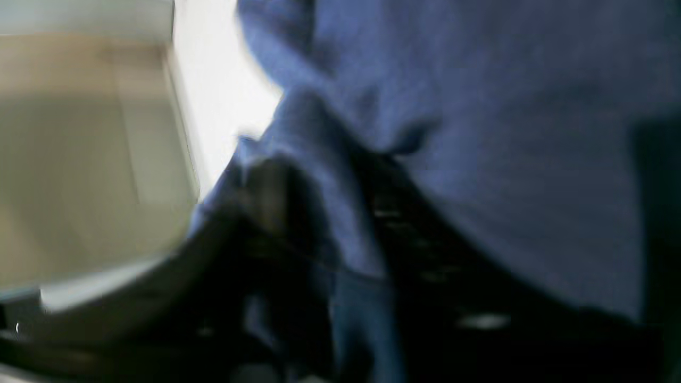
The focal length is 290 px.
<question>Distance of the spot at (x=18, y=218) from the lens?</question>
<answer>0.44 m</answer>
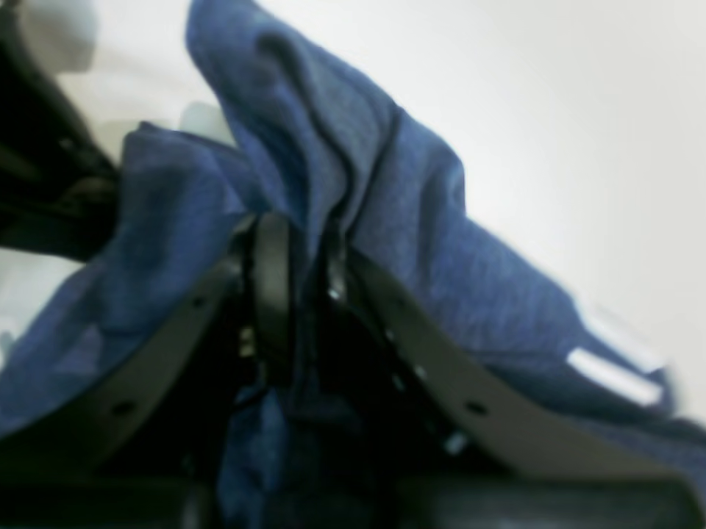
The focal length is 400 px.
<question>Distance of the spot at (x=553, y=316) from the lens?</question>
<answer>0.15 m</answer>
